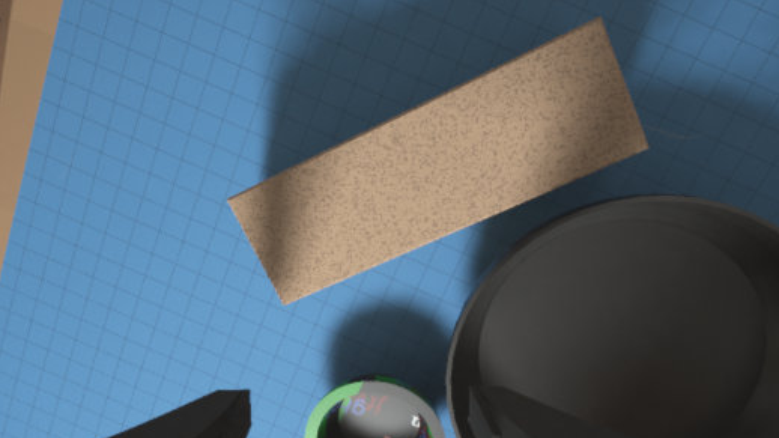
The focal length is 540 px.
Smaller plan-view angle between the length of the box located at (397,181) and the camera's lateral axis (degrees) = 25
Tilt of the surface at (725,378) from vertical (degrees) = 90
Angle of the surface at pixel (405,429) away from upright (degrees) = 90
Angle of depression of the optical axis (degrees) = 77
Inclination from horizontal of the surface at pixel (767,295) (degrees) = 41
